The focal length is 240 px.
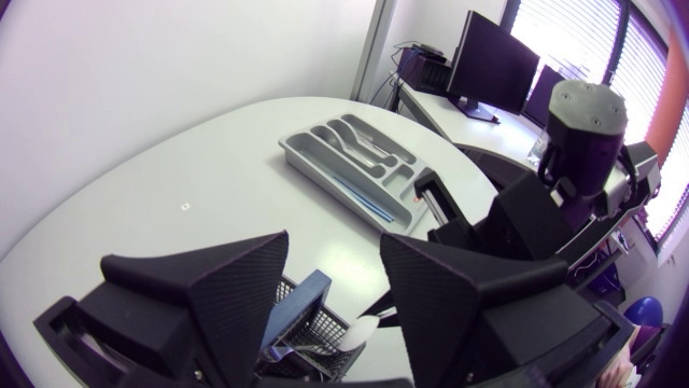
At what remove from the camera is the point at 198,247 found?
0.379 metres

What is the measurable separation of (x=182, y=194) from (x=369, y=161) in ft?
1.576

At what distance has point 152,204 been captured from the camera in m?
0.412

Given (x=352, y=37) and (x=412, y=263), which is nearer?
(x=412, y=263)

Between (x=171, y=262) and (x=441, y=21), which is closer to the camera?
(x=171, y=262)

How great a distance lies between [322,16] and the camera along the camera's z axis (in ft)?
2.720

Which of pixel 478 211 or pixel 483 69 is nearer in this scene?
pixel 478 211

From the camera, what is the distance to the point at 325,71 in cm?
106.4

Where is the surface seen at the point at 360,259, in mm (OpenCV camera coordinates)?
(48, 155, 435)

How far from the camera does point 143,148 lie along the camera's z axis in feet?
1.729

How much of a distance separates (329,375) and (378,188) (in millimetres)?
396

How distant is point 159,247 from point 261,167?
0.299 m

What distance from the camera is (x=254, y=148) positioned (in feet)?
2.010

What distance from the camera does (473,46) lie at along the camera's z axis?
91.8 cm

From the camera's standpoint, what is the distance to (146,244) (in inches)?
13.67

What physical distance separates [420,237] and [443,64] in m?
1.089

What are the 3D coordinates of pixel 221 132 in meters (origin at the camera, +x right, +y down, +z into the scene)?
(-0.323, -0.125, 0.638)
